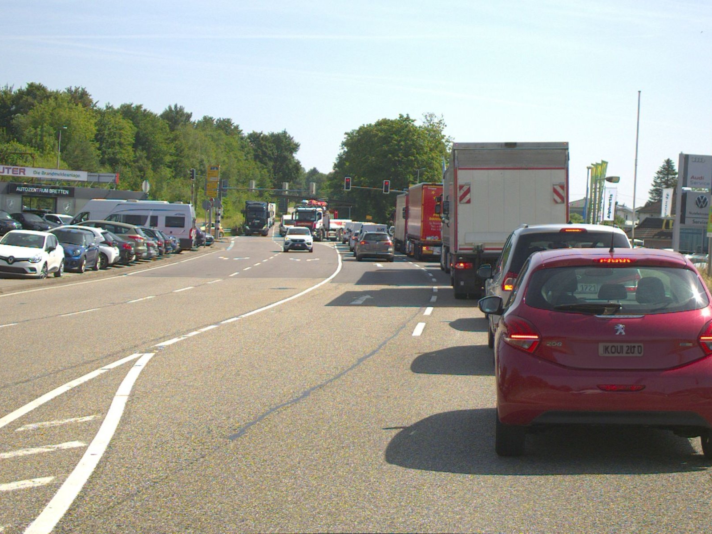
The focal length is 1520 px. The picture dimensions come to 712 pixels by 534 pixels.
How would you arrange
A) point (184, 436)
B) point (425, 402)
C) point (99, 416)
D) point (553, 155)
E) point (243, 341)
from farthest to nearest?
point (553, 155), point (243, 341), point (425, 402), point (99, 416), point (184, 436)

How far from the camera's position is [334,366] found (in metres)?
18.0

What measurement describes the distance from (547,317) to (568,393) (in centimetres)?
58

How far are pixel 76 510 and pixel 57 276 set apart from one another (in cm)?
3787

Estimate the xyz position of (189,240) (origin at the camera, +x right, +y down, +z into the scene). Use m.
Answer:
(-8.15, -1.30, 74.58)

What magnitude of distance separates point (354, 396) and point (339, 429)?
2.54 meters

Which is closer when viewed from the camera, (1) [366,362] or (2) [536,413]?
(2) [536,413]

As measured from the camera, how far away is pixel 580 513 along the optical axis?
8746mm

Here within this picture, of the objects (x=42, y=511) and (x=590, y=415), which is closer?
(x=42, y=511)

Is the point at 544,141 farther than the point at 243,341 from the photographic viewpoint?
Yes

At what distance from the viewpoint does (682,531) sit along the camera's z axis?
816 cm

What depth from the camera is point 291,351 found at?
66.6 feet

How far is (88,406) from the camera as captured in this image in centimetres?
1370

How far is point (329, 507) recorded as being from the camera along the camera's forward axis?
8.78 meters

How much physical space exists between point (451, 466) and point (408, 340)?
478 inches

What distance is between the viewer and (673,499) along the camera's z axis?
908 cm

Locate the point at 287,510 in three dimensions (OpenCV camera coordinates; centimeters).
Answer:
(-39, 137, 861)

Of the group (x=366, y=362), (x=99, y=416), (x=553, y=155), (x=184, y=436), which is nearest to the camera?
(x=184, y=436)

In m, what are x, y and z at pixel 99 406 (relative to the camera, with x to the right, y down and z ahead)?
(-2.31, 1.25, 13.71)

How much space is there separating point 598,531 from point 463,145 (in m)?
26.8

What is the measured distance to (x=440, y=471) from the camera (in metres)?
10.2

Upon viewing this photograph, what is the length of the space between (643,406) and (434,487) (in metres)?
1.56

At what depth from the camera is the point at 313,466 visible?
1031 centimetres
